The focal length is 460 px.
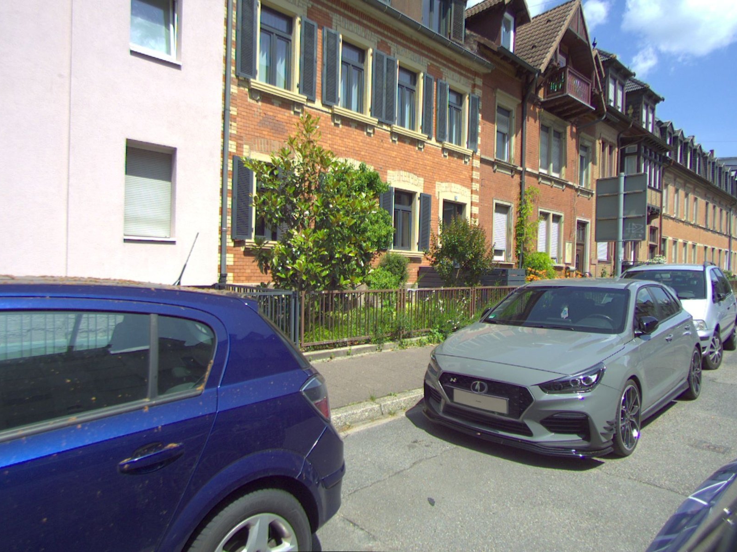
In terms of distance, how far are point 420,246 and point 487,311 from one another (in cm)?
751

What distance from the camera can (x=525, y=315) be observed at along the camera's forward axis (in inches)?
201

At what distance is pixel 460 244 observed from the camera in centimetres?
1031

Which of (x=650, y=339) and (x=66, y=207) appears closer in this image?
(x=650, y=339)

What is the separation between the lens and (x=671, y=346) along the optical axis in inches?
195

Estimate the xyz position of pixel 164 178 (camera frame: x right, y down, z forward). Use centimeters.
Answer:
(-379, -174, 823)

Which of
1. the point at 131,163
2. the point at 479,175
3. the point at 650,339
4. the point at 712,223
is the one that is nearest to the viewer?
the point at 650,339

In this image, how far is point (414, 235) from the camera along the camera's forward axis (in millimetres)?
13010

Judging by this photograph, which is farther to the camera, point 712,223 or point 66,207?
point 712,223

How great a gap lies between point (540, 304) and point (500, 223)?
10.5m

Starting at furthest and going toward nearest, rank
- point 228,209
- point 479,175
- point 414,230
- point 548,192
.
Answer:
point 548,192 > point 479,175 > point 414,230 > point 228,209

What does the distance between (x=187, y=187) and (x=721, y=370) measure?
30.7ft

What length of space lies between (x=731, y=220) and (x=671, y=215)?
697 inches

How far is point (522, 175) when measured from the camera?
16.8 m

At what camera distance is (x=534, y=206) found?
16989 millimetres

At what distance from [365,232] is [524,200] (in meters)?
9.74

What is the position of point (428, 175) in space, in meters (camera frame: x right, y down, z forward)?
(1.70, -2.80, 13.29)

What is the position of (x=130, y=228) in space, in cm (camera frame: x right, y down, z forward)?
(-424, -81, 784)

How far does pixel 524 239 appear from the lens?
1674cm

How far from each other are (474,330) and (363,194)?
5293 millimetres

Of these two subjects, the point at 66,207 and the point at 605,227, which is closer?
the point at 66,207

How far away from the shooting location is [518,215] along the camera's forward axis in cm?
1679

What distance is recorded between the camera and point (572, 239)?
1952 cm
